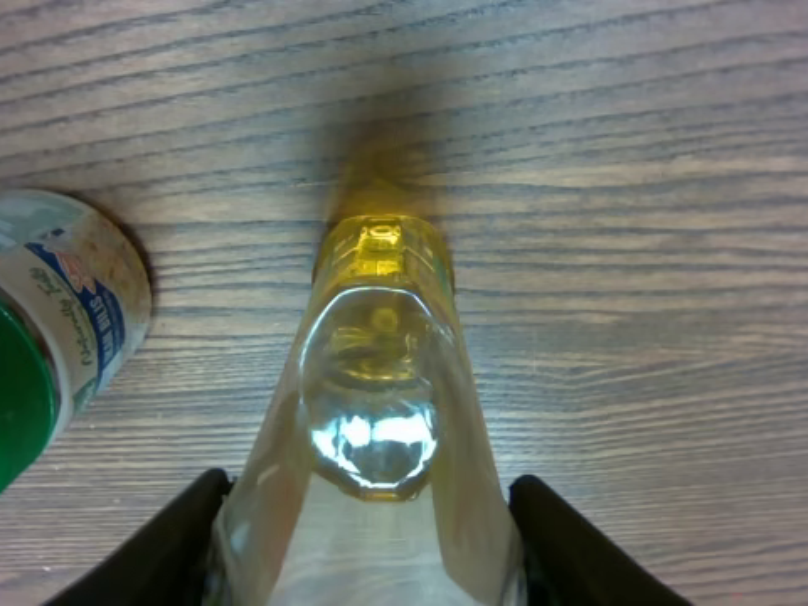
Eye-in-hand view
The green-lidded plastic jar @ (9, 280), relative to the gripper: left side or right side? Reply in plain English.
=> With the gripper as reference, the green-lidded plastic jar @ (9, 280) sits to the left.
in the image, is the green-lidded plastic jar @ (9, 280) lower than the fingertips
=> No.
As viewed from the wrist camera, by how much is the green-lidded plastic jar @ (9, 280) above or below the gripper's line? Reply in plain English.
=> The up/down move of the end effector in its own frame that lines it up with the green-lidded plastic jar @ (9, 280) is 2 cm up.
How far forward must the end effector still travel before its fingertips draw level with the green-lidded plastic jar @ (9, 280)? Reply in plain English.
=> Counting only the direction the gripper points, the green-lidded plastic jar @ (9, 280) is ahead of the jaw tips by 4 cm.
